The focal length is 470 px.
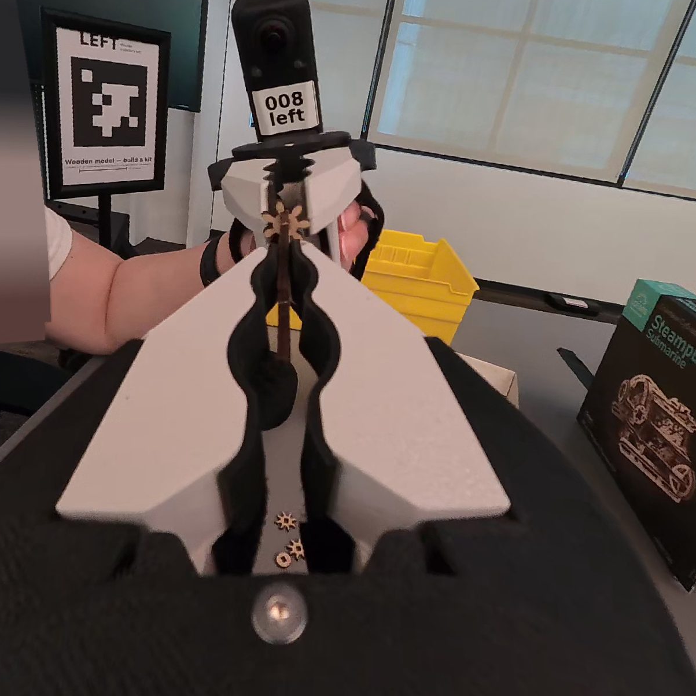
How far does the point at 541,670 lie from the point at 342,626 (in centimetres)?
2.0

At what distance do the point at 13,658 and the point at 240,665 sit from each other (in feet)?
0.075

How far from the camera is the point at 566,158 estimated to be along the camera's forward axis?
287.3 cm

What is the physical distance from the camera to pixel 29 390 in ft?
1.810

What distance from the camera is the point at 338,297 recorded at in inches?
4.24

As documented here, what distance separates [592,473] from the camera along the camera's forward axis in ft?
1.628

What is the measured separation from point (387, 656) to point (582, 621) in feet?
0.079

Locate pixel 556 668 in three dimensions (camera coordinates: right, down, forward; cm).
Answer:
(2.0, 3.1, 5.4)

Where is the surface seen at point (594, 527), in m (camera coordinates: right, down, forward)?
(0.032, 0.023, 0.071)

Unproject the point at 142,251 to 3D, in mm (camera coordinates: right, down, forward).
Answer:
(-1260, -597, 2622)

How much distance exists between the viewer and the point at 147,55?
0.777 metres

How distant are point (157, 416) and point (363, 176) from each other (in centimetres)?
294.3

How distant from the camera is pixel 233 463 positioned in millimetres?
72

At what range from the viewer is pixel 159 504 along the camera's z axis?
0.065 metres

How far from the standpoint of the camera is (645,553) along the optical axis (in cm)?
42.5

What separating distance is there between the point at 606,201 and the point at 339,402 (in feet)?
11.017

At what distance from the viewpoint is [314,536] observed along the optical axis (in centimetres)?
35.5

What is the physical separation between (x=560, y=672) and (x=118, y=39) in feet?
3.236
